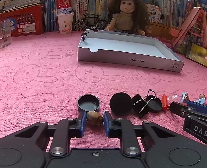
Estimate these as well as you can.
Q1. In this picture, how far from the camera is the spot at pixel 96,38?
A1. 0.483 m.

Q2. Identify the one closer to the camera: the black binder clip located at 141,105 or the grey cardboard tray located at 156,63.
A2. The black binder clip.

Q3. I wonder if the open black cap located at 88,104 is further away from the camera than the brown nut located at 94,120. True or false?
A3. True.

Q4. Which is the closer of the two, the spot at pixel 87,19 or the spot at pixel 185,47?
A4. The spot at pixel 185,47.

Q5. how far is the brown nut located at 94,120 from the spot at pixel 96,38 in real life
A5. 0.397 m.

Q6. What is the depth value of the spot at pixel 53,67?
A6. 0.275 m.

